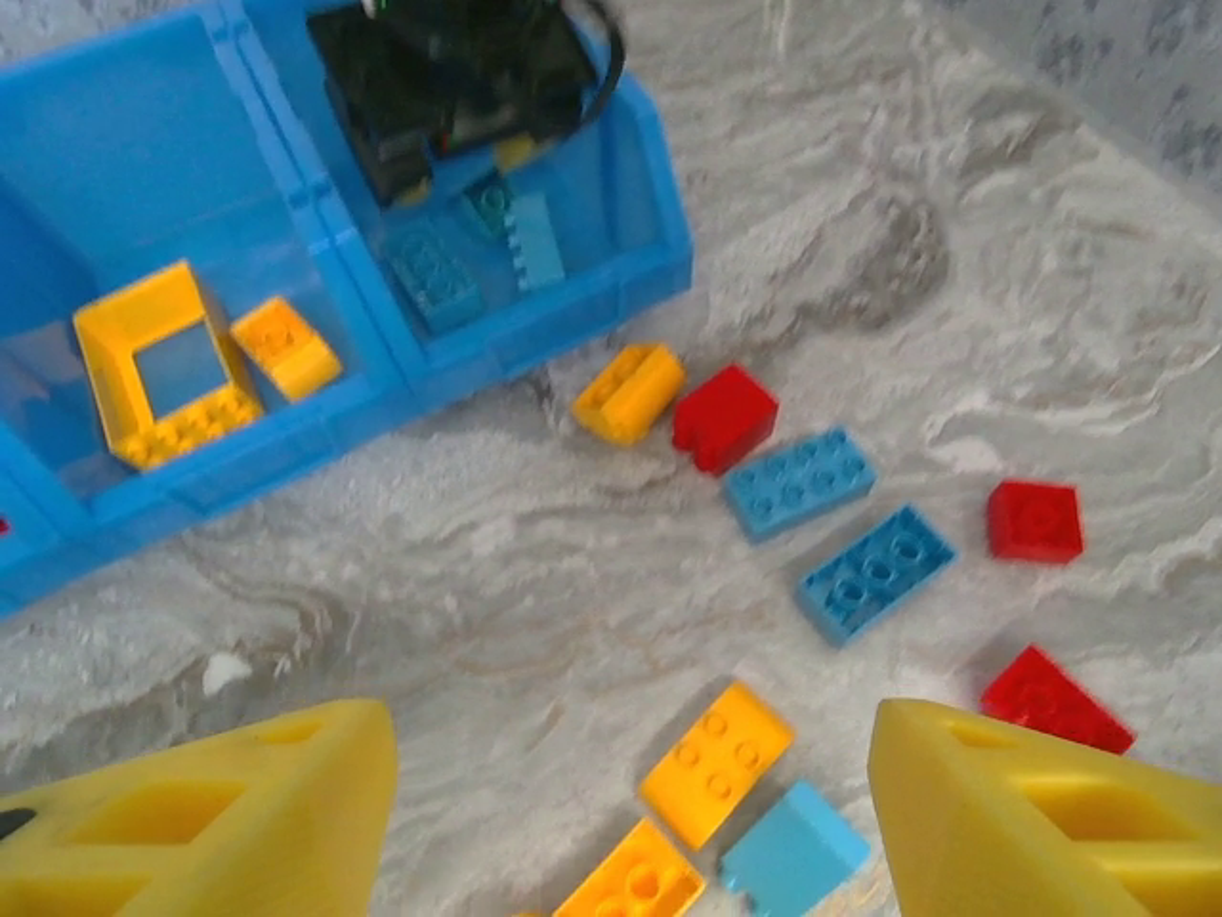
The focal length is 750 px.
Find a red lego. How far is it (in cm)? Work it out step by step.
Pixel: (728, 415)
Opposite edges: (686, 450), (760, 387)
Span in pixels = sqrt((760 - 686)**2 + (450 - 387)**2) = 97 px
True span ~ 4.6 cm
Distance from the camera = focal length * true span / span in pixels = 750 * 4.6 / 97 = 35.6 cm
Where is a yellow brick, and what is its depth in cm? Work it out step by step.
Pixel: (707, 774)
Opposite edges: (666, 821), (766, 708)
Span in pixels = sqrt((766 - 666)**2 + (821 - 708)**2) = 151 px
True span ~ 5.8 cm
Distance from the camera = focal length * true span / span in pixels = 750 * 5.8 / 151 = 28.8 cm
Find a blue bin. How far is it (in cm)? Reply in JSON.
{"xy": [163, 142], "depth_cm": 41.4}
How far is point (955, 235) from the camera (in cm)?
43.2
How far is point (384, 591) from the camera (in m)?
0.348
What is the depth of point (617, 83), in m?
0.329
